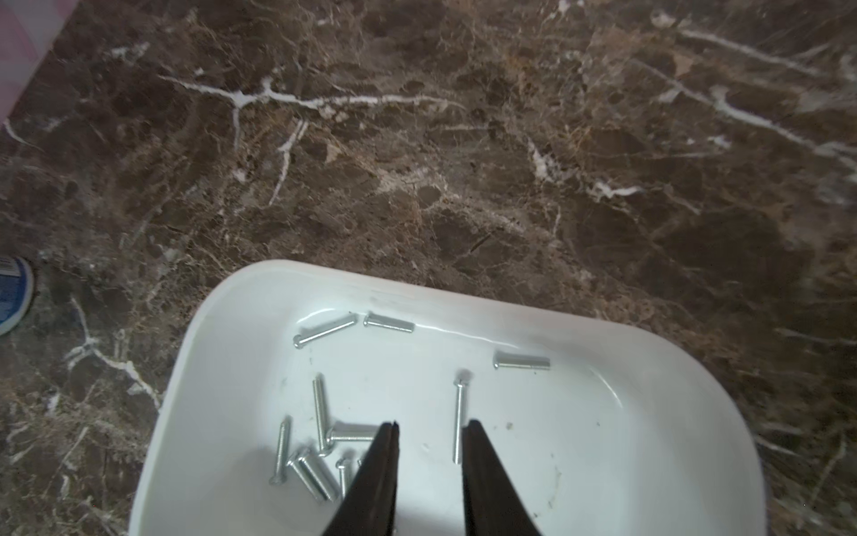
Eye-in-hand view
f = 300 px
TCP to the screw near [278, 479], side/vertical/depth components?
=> Left 3.8 in; down 4.4 in; forward 2.1 in
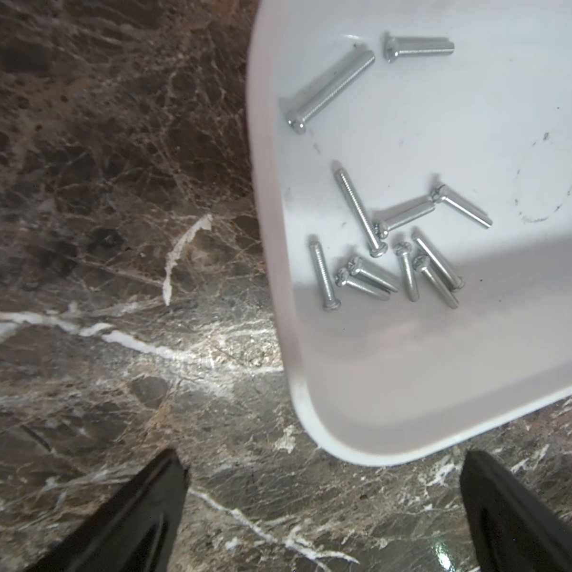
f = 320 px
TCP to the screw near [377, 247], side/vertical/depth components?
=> Right 1.0 in; up 1.3 in; forward 3.3 in
